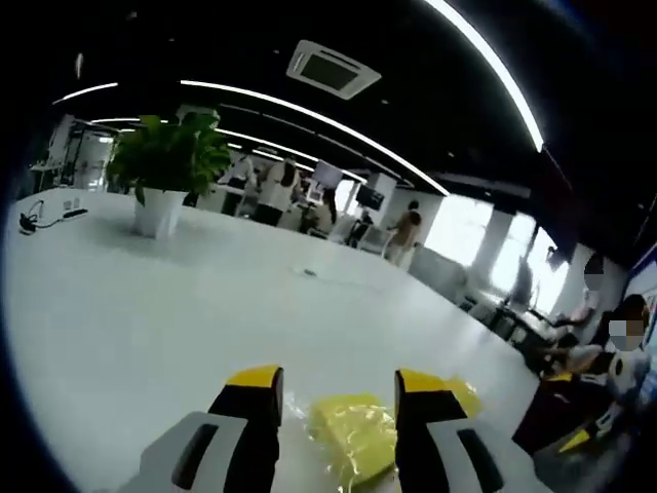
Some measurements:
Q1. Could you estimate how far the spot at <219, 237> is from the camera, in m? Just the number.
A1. 0.594

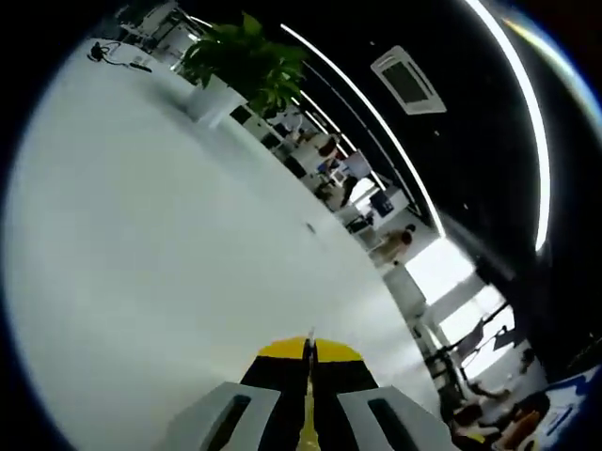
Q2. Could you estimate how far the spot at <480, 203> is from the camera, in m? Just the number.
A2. 2.468

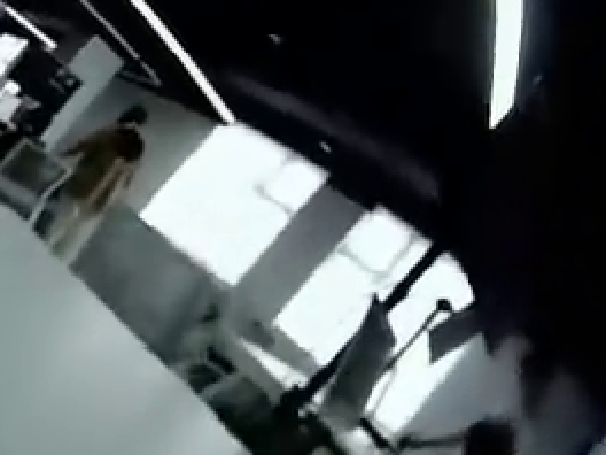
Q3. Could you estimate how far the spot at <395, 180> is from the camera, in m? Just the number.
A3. 4.751

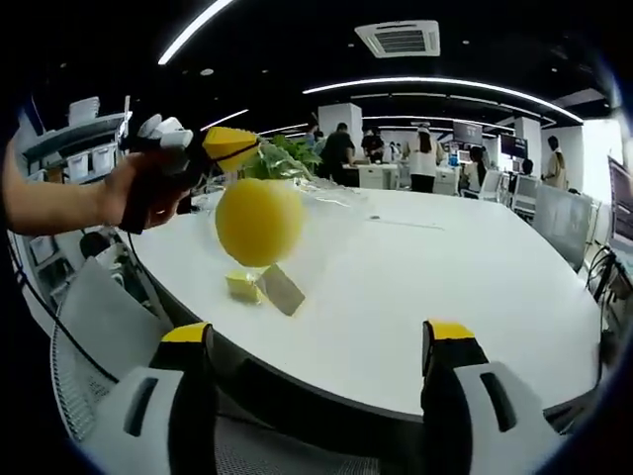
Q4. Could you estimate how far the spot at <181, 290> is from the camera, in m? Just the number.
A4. 0.360

